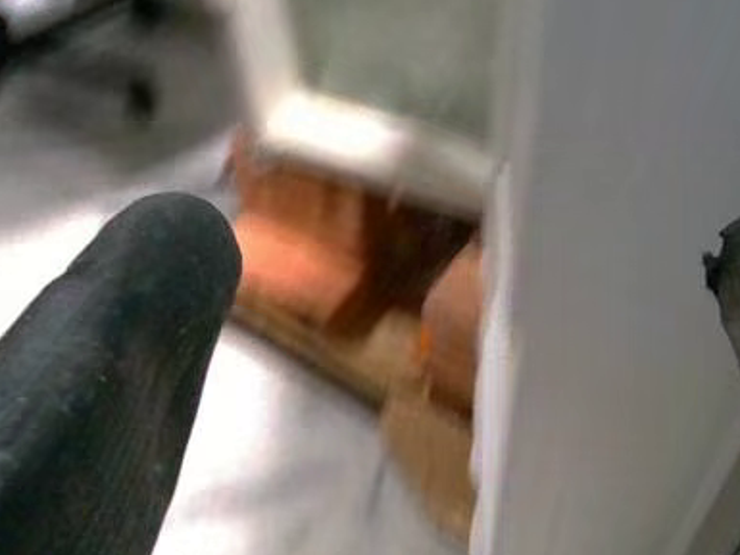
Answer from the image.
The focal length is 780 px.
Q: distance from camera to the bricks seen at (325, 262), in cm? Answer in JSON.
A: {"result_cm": 101}
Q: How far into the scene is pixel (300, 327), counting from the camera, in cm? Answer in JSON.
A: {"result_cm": 99}
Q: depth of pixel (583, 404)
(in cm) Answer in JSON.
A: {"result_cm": 26}
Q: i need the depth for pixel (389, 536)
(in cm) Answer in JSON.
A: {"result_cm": 86}
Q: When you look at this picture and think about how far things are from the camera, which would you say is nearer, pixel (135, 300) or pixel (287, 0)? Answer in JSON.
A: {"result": "pixel (135, 300)"}
